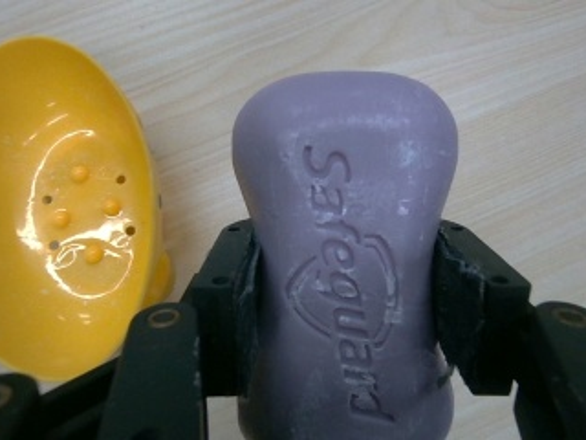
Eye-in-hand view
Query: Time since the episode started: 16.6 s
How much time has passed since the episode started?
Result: 16.6 s
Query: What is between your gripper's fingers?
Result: A purple bar of soap is between my gripper's fingers.
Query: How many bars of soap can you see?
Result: There is one bar of soap.
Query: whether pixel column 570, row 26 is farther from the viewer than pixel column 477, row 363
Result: Yes
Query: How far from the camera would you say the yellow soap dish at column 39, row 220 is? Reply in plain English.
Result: Measured from the camera, the yellow soap dish at column 39, row 220 is 0.17 m away.
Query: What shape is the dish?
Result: The dish is oval.
